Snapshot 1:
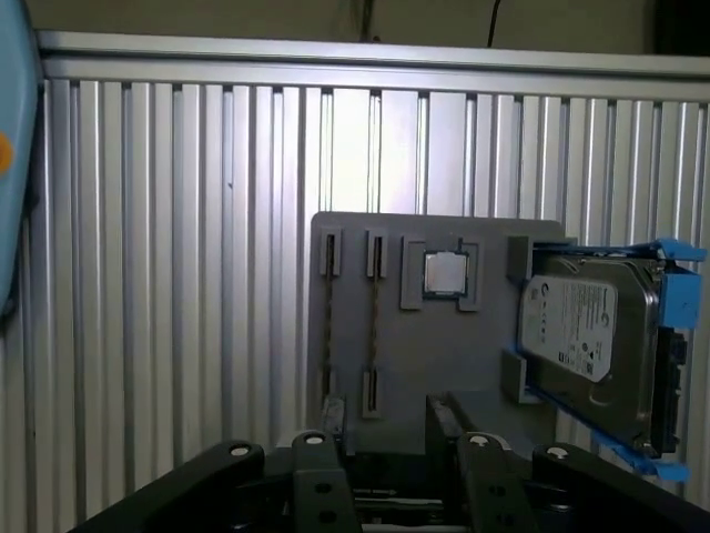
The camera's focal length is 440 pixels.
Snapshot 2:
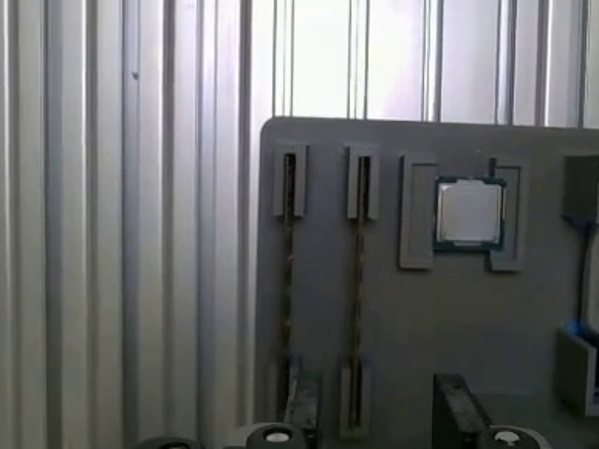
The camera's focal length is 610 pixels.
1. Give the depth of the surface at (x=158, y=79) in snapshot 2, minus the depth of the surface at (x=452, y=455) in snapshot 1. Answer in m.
0.205 m.
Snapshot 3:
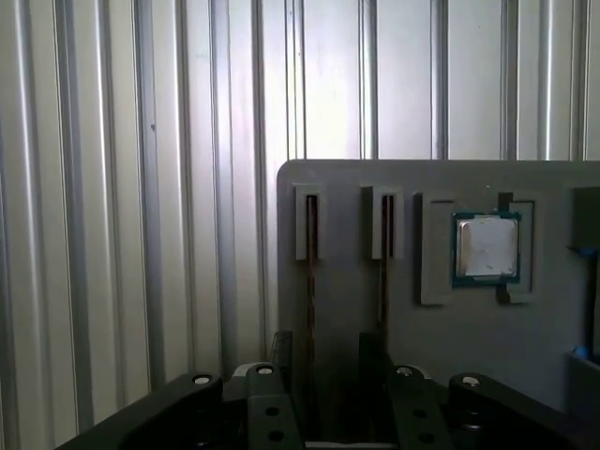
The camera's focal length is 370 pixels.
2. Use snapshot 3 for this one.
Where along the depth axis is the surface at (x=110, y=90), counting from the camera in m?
About 0.195 m.
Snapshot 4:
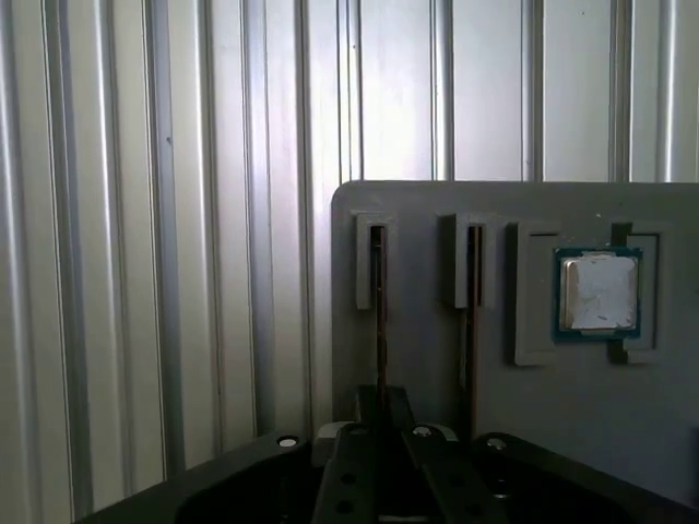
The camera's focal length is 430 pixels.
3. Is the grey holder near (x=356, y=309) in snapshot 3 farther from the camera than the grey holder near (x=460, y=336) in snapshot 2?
No.
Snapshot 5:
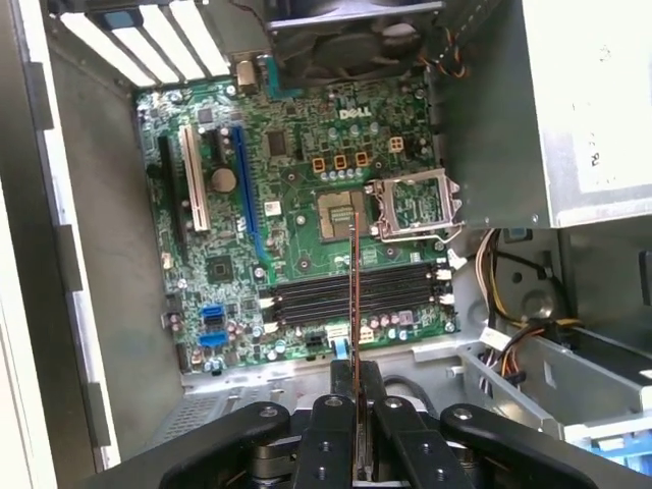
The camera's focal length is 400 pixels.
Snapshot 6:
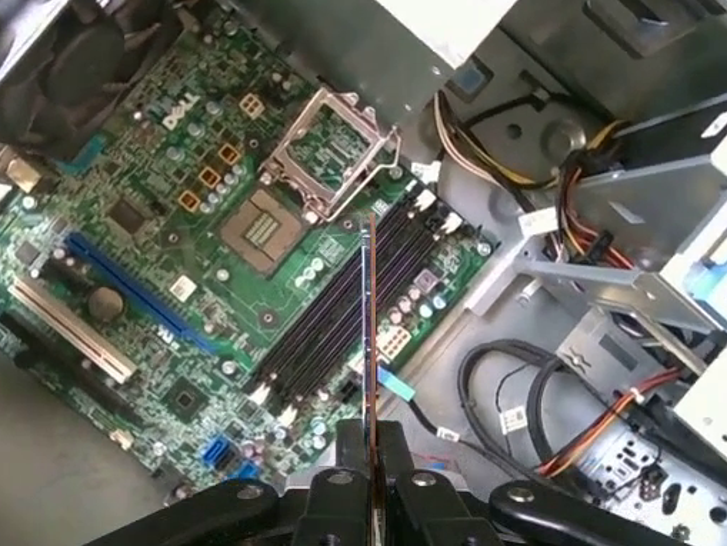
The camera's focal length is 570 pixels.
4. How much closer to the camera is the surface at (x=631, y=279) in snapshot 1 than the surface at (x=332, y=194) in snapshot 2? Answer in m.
0.086 m.
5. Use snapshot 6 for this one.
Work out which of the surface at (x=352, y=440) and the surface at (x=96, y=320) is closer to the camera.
The surface at (x=352, y=440).
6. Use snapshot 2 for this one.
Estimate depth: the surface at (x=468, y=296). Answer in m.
About 0.318 m.
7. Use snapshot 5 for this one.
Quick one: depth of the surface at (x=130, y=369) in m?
About 0.271 m.
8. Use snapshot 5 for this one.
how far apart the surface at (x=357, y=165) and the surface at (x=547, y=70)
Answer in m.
About 0.165 m.
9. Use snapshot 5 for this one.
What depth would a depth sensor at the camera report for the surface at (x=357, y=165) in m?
About 0.343 m.
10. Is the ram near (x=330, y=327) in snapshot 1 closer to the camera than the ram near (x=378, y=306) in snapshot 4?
No.
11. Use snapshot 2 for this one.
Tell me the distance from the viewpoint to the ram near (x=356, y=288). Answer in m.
About 0.316 m.
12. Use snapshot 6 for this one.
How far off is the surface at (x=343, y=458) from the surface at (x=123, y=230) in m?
About 0.247 m.
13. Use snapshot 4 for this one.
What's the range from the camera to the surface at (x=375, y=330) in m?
About 0.175 m.
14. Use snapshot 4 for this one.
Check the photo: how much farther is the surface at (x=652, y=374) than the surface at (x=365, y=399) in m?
About 0.039 m.
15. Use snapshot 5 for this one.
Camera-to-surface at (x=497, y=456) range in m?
About 0.096 m.
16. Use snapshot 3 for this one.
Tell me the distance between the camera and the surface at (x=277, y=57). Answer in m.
About 0.197 m.
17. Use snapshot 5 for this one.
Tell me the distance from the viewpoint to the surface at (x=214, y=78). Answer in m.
About 0.333 m.
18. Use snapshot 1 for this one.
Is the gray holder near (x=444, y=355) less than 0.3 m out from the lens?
No.
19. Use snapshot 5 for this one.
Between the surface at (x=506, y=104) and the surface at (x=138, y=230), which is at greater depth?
The surface at (x=138, y=230).
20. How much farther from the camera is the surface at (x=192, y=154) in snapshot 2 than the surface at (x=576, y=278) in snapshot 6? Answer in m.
0.055 m.
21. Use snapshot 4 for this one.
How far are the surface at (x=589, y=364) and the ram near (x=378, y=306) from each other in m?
About 0.098 m.
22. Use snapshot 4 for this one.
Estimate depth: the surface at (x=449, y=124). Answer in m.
About 0.183 m.
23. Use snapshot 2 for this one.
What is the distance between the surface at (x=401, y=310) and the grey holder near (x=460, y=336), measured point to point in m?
About 0.035 m.
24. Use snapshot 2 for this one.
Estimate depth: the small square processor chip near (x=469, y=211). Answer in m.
About 0.303 m.
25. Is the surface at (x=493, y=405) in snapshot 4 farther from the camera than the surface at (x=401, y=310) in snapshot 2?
No.
